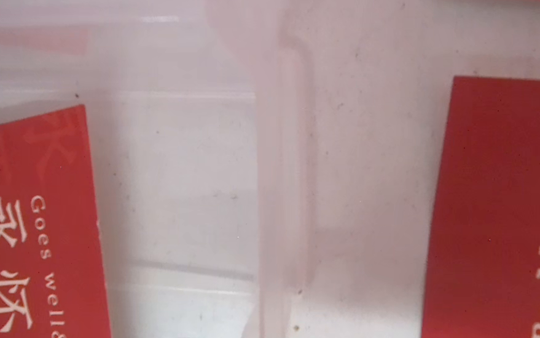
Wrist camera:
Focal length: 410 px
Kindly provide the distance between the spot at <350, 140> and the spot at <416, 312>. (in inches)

2.2 in

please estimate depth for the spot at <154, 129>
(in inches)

5.8 in

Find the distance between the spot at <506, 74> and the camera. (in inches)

5.0 in

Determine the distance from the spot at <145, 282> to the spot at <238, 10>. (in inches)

3.7 in

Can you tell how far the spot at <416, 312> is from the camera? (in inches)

5.1 in

